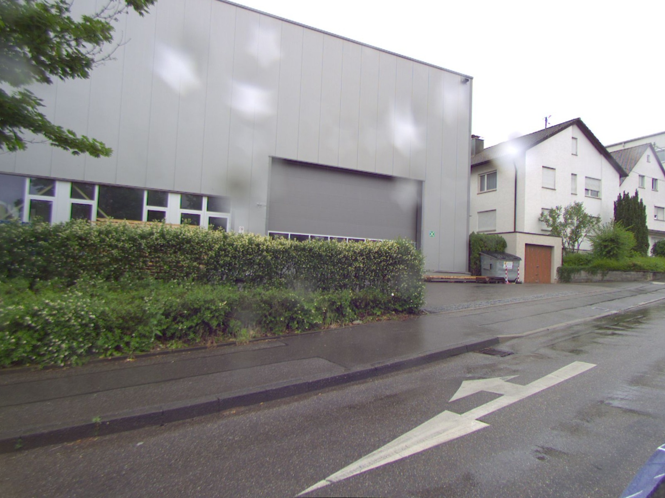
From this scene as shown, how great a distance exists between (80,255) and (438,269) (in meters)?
17.1

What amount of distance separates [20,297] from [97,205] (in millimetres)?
10770

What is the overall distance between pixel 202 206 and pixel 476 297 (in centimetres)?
1085

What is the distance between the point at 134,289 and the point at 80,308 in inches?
64.1

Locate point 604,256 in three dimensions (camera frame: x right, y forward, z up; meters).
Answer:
(15.19, 22.74, -0.38)

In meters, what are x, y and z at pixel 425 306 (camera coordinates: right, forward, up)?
(2.24, 9.91, -1.34)

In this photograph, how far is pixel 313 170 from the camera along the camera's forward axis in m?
19.0

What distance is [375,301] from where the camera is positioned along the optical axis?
8.42 m

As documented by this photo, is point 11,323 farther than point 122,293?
No

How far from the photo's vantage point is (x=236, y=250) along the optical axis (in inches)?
299

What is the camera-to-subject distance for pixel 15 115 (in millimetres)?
6396

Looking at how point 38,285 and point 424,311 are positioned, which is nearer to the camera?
point 38,285

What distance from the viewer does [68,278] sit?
686 centimetres

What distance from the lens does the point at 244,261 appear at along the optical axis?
25.3 feet

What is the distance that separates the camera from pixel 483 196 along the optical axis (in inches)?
1171

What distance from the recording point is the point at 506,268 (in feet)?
69.5

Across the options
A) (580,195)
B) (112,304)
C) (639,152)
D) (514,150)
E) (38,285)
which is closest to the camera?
(112,304)

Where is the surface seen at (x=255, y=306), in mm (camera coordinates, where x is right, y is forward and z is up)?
(-1265, 6823, -919)

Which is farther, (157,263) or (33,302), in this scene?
(157,263)

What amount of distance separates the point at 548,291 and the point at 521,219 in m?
13.3

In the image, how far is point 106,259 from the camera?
272 inches

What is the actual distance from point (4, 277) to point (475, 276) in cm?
1883

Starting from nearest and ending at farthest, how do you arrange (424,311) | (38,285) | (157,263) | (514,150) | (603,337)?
(38,285) → (157,263) → (424,311) → (603,337) → (514,150)
